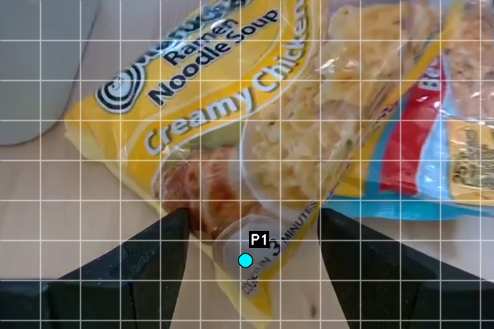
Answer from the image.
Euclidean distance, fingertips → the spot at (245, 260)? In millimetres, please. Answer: 15 mm.
